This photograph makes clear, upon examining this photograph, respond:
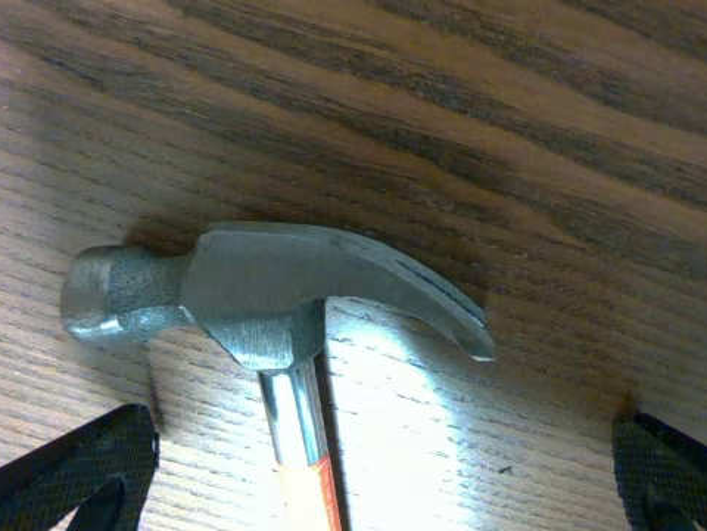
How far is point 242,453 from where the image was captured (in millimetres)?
104

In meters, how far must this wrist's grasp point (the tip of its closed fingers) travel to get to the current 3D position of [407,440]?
0.006

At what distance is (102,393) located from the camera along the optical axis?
0.334 feet

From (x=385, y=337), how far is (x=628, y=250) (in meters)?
0.04

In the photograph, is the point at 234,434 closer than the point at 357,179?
No

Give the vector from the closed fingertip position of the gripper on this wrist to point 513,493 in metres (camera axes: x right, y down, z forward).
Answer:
(0.028, 0.015, 0.005)

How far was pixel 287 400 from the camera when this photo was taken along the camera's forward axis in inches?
3.43

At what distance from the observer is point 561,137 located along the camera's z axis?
0.240 ft

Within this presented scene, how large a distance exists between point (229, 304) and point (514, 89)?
0.183 feet

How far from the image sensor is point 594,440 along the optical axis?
0.09 meters

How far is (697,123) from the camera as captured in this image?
2.75 inches

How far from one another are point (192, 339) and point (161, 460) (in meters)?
0.03

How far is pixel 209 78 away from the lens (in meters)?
0.08

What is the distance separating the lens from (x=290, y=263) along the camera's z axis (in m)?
0.08

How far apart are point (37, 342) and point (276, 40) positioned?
0.07 m

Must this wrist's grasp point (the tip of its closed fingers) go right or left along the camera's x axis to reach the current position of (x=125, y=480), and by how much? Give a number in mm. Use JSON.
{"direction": "left", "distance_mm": 47}

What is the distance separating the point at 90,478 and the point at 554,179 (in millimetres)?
89

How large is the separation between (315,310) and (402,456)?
1.63 inches

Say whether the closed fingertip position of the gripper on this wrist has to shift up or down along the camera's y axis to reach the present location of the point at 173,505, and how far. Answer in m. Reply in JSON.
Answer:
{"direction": "down", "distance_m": 0.021}

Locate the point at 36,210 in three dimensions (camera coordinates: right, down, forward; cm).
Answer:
(-5.6, -1.0, 8.8)

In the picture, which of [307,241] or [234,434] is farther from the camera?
[234,434]

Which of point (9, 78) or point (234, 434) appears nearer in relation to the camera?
point (9, 78)

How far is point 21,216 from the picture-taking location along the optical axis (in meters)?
0.09

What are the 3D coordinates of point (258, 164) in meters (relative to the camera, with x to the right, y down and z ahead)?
(-0.016, -0.017, 0.080)

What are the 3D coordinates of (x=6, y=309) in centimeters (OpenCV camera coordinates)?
(-6.7, 0.8, 9.7)
